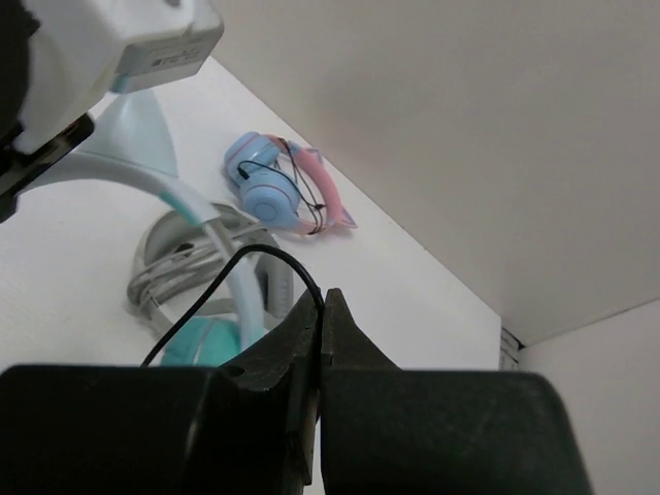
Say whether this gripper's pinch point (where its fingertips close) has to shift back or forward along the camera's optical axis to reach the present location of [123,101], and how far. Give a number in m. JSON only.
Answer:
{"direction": "forward", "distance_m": 0.058}

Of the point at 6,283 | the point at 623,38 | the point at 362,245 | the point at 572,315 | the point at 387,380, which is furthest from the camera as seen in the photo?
the point at 572,315

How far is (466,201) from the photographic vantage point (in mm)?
728

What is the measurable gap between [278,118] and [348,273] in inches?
12.80

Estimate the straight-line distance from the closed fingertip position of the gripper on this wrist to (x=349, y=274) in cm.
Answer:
51.2

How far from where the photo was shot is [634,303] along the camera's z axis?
28.89 inches

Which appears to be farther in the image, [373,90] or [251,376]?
[373,90]

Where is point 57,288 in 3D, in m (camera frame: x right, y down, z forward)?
(-0.283, 0.044, 0.401)

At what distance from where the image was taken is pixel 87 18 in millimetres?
106

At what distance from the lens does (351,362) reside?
80 mm

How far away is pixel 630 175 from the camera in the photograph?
60.6 centimetres

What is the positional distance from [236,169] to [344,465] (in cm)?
56.5

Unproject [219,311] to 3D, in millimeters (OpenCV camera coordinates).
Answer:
(-120, 67, 403)

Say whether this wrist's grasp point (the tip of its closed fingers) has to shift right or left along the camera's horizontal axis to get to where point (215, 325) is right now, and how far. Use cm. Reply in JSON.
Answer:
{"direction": "left", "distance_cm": 6.6}

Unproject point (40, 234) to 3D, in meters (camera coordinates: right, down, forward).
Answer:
(-0.311, -0.010, 0.417)

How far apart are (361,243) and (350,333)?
0.62 m

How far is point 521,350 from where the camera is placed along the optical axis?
898mm

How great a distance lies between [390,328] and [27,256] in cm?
48.5

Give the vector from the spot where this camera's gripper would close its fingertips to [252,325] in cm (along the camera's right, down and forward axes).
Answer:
(-4.0, 2.4, 6.6)

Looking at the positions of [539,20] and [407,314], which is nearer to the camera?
[539,20]

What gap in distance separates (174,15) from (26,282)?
38.3 cm

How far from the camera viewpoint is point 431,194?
746mm

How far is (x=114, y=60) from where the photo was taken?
11.2 cm

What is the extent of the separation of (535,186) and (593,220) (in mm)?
112

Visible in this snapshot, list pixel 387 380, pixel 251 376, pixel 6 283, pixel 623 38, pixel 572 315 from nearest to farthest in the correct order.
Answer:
1. pixel 387 380
2. pixel 251 376
3. pixel 6 283
4. pixel 623 38
5. pixel 572 315

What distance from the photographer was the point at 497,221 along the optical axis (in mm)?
731

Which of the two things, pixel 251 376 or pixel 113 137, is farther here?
pixel 113 137
